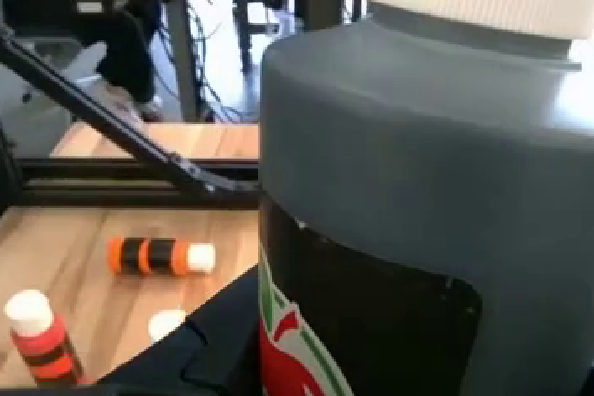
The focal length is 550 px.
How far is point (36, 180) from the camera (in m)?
0.64
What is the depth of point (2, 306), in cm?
50.5
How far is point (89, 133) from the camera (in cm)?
75.1
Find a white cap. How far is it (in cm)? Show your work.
Pixel: (27, 309)
Edges: (20, 292), (39, 335)
Size in the image = √((39 - 20)² + (335 - 292)²) = 47 px
True size ≈ 3.3 cm
Distance = focal length × true size / size in the image = 550 × 3.3 / 47 = 38.6 cm
